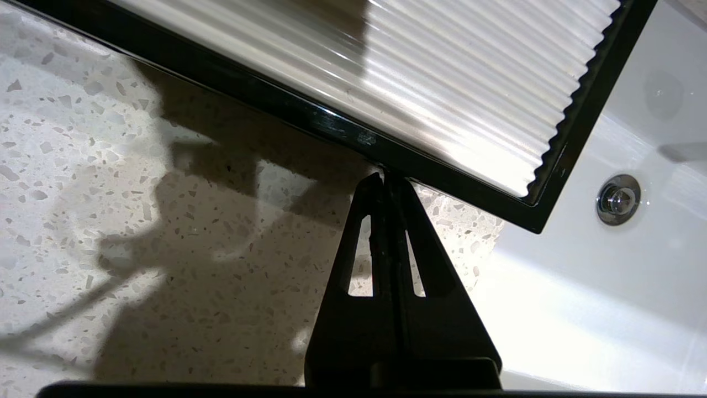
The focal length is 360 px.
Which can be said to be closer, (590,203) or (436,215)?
(436,215)

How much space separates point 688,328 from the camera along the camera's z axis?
451 mm

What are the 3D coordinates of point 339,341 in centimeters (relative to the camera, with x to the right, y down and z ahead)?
(-0.3, 2.8, 7.3)

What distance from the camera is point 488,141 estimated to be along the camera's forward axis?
0.365ft

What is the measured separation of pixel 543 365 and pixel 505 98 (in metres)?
0.40

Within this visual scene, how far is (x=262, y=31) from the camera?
0.279 ft

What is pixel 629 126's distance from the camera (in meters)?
0.36

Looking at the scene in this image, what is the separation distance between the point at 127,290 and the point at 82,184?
49mm

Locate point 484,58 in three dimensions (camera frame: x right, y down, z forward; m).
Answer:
(0.039, -0.044, 0.108)

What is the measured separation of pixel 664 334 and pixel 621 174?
0.734 ft

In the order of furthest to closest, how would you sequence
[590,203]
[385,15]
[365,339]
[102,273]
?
[590,203] > [102,273] > [385,15] > [365,339]

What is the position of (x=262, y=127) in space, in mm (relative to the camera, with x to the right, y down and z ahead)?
(-40, -33, 155)

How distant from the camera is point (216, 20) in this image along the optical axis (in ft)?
0.27

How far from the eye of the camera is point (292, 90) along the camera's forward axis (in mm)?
90

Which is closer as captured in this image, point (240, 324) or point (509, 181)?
point (509, 181)

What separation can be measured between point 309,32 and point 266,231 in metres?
0.10

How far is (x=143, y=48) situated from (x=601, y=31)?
136 mm

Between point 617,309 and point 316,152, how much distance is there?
17.67 inches

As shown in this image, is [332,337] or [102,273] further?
[102,273]

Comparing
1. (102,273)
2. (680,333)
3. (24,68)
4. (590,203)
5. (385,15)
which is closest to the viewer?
(385,15)

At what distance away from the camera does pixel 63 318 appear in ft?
0.51

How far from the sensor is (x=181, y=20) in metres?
0.08

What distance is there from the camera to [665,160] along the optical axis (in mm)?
391
